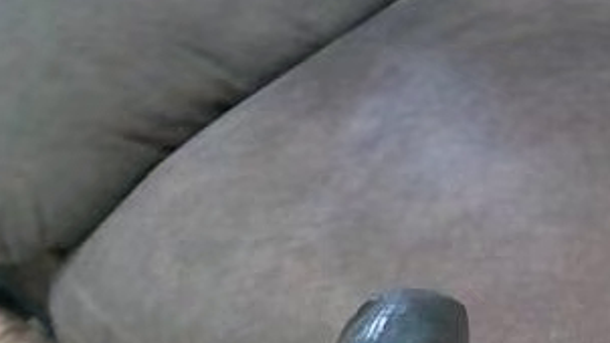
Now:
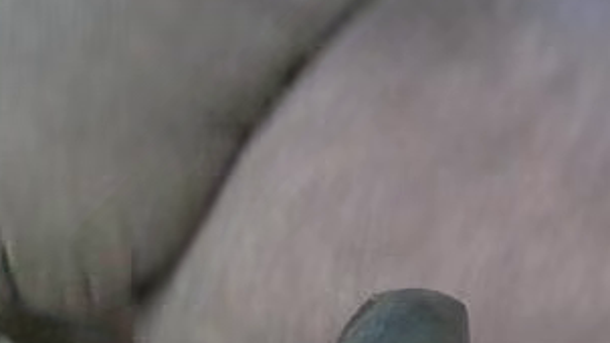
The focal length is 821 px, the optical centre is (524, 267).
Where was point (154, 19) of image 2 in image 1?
[104, 53]
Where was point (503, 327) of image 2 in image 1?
[257, 329]
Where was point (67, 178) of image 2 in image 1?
[0, 163]
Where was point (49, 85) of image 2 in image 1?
[6, 94]
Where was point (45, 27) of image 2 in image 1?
[18, 50]
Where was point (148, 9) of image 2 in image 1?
[102, 45]
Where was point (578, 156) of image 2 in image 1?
[356, 206]
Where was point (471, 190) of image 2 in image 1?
[277, 220]
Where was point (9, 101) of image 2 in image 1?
out of view
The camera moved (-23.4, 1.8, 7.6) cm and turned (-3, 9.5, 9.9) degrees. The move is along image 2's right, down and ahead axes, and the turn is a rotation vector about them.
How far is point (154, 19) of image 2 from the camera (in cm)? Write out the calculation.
Same point in image 1: (104, 53)
Lens distortion: small
Corrected for the turn = (104, 53) rotated by (3, -9.5, -9.9) degrees = (-133, 78)
Parallax in x = -133 - 154 = -287 px
Pixels from centre = -133 - 524 = -657 px
Depth = (focal length * move right - pixels from centre * move ahead) / parallax = (821 * (-23.4) - (-657) * 7.6) / (-287) = (-19211.4 - (-4993.2)) / (-287) = -14218.2 / (-287) = 49.5 cm
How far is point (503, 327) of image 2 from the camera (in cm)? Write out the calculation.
Same point in image 1: (257, 329)
Lens distortion: small
Corrected for the turn = (257, 329) rotated by (3, -9.5, -9.9) degrees = (111, 349)
Parallax in x = 111 - 503 = -392 px
Pixels from centre = 111 - 524 = -413 px
Depth = (focal length * move right - pixels from centre * move ahead) / parallax = (821 * (-23.4) - (-413) * 7.6) / (-392) = (-19211.4 - (-3138.8)) / (-392) = -16072.6 / (-392) = 41.0 cm
